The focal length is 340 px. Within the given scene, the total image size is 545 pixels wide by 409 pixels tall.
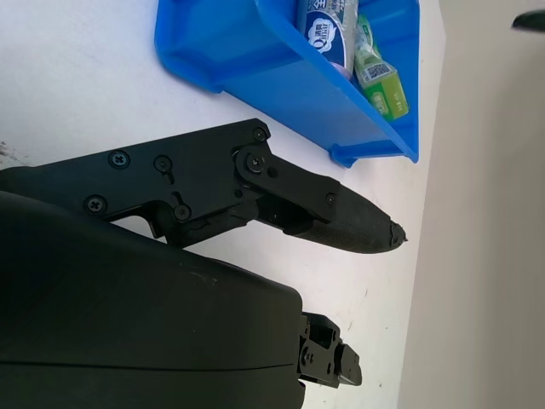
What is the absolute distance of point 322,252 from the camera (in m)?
0.303

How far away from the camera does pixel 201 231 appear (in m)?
0.078

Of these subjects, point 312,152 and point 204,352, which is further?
point 312,152

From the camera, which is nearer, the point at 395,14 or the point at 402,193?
the point at 395,14

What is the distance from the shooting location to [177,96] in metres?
0.189

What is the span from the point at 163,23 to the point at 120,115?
0.053 metres

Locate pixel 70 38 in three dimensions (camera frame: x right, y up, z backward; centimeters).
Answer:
(-9.2, 7.3, -14.5)

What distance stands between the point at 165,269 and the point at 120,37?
0.488 ft

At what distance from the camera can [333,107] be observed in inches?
8.70

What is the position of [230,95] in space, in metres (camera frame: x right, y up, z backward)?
(-0.032, 0.072, -0.219)

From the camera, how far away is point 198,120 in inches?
7.84

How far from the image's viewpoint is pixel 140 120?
17.2 centimetres

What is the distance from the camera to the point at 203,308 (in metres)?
0.068

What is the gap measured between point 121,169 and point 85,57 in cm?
11.8

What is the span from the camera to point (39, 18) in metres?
0.136

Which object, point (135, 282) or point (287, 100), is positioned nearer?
point (135, 282)

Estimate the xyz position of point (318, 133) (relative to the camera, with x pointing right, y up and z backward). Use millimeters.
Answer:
(32, 59, -274)

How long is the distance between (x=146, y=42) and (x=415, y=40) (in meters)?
0.263

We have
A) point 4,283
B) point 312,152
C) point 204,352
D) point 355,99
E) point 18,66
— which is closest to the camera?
point 4,283

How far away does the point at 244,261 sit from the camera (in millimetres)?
224

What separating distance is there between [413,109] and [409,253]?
0.251 metres

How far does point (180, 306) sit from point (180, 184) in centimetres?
2.6

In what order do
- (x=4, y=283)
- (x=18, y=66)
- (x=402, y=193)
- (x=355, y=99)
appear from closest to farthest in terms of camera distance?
1. (x=4, y=283)
2. (x=18, y=66)
3. (x=355, y=99)
4. (x=402, y=193)
